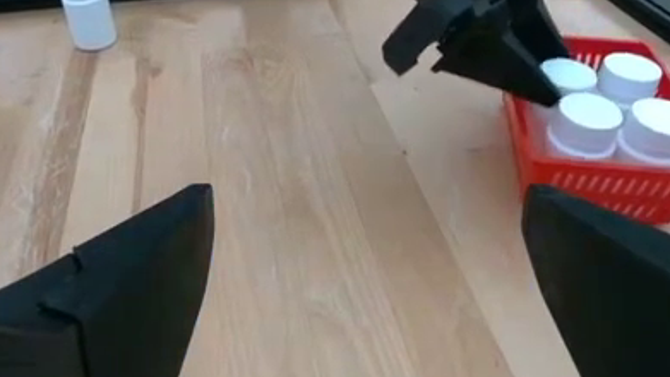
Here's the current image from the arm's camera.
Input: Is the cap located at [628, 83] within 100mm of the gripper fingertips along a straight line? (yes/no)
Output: No.
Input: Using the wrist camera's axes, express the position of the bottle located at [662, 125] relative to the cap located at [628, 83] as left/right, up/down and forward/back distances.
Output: Right: 0mm; down: 27mm; back: 35mm.
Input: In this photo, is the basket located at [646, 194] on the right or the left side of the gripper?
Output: Right.
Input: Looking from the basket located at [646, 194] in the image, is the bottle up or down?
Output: Up.
